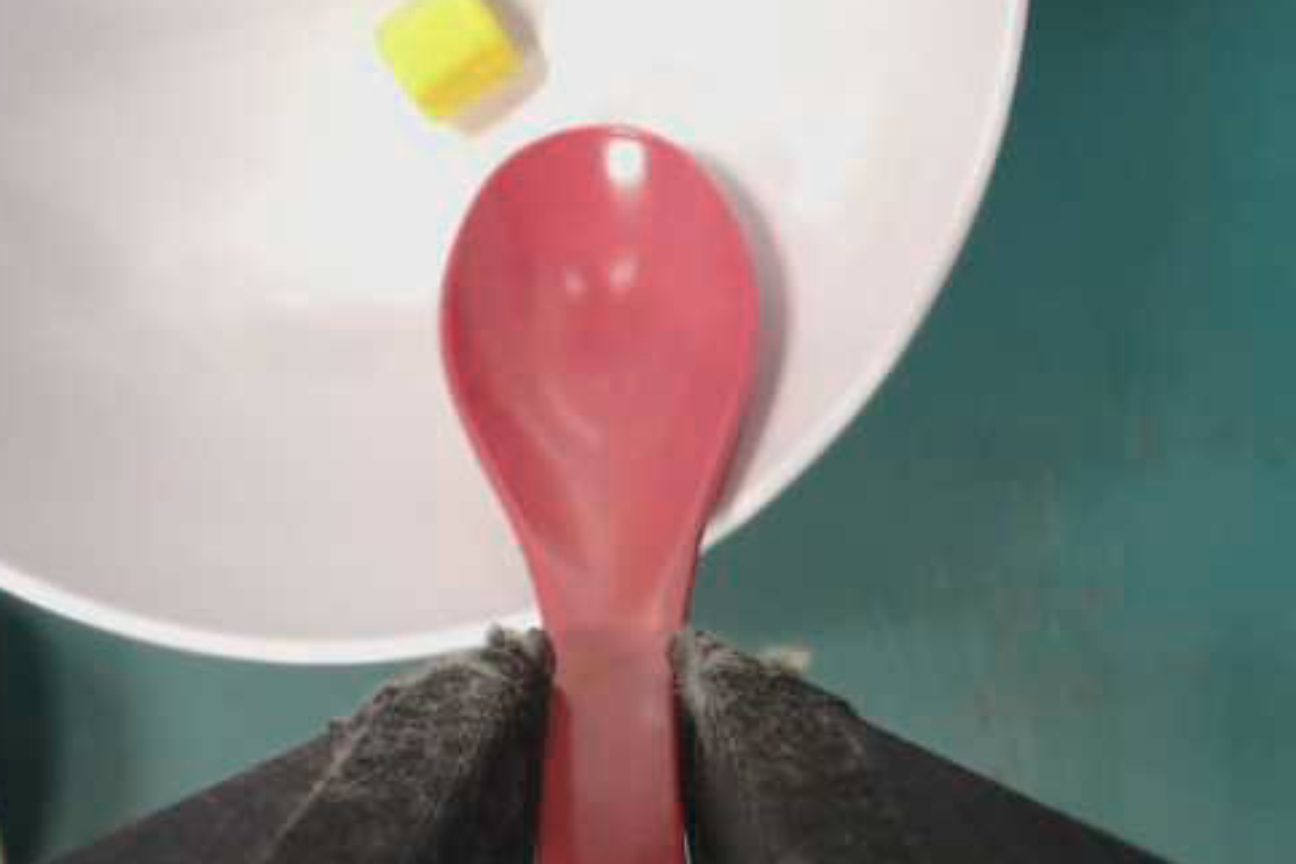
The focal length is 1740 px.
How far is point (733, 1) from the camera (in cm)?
23.4
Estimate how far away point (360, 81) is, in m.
0.246
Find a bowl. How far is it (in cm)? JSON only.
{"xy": [119, 347], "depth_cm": 23.1}
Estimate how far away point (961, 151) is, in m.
0.199
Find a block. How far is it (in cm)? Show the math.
Pixel: (452, 46)
Edge pixels: (401, 80), (492, 14)
Apparent size = sqrt((492 - 401)^2 + (80 - 14)^2) = 112 px
Real size: about 1.5 cm
Depth = focal length * real size / apparent size = 1740 * 1.5 / 112 = 23.3 cm
